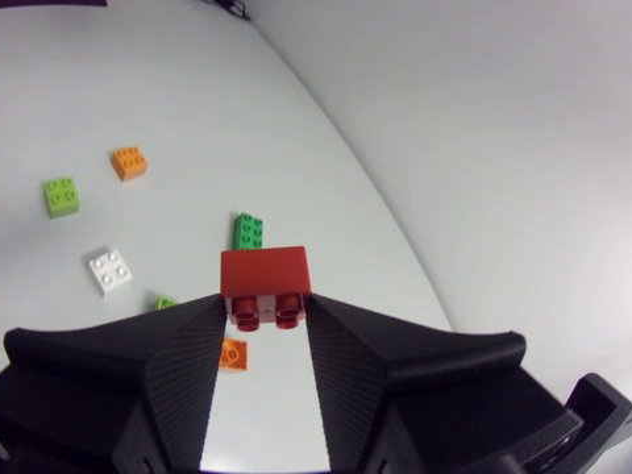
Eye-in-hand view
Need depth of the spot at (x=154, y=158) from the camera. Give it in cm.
32.2

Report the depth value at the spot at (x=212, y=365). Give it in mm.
90

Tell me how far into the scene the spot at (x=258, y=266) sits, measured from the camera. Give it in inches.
4.3

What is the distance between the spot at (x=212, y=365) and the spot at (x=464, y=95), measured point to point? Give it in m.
0.716

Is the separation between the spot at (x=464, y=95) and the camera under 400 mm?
No

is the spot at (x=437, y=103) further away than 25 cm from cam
Yes

